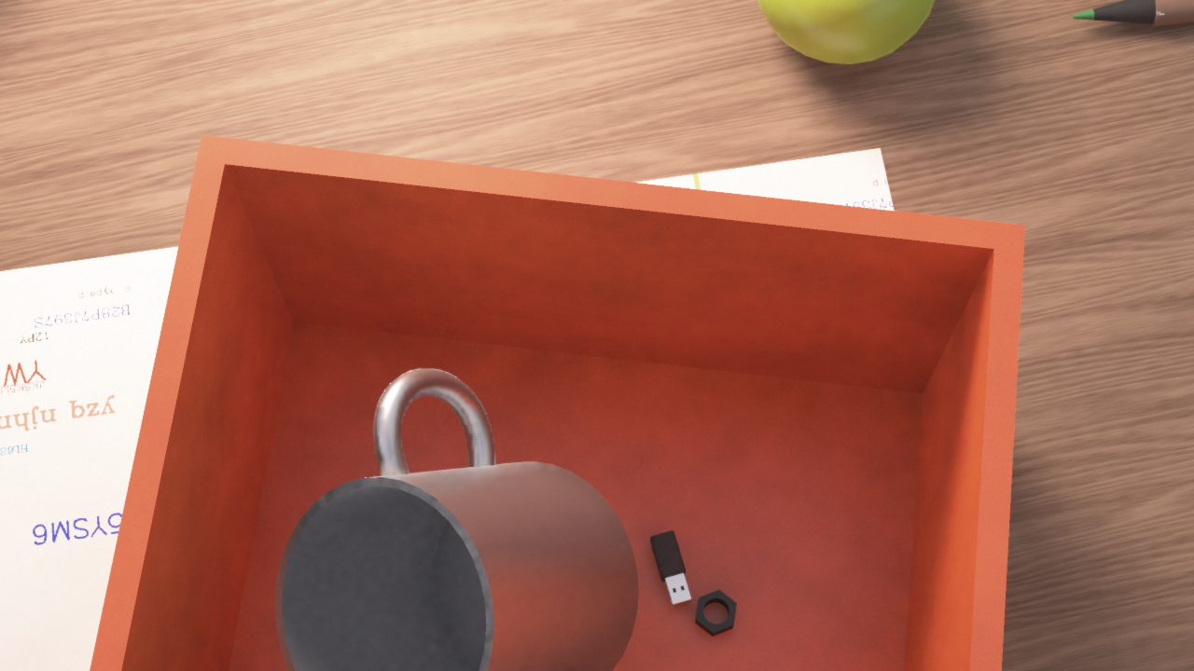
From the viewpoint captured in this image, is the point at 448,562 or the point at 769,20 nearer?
the point at 448,562

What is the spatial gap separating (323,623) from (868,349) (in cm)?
25.9

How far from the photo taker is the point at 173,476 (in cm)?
69.1

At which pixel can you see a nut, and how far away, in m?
(719, 599), 0.821 m

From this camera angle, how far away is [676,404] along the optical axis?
33.76 inches

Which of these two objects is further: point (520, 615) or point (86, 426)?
point (86, 426)

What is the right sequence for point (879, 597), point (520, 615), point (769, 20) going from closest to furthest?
point (520, 615), point (879, 597), point (769, 20)

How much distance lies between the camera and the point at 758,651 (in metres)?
0.821

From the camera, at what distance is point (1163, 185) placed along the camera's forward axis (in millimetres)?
895

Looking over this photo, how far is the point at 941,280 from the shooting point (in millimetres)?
735

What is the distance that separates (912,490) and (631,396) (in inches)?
5.04

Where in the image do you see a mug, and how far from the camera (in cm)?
[422,579], 74.9 cm

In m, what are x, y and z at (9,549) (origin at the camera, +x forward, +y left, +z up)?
(0.840, 0.251, -0.091)

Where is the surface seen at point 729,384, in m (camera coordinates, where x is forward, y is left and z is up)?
(0.860, -0.058, -0.021)

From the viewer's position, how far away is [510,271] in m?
0.781

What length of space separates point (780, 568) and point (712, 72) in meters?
0.238

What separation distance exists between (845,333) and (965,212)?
12.5 centimetres

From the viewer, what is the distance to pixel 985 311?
2.313ft

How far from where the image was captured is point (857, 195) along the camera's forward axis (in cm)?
89.4
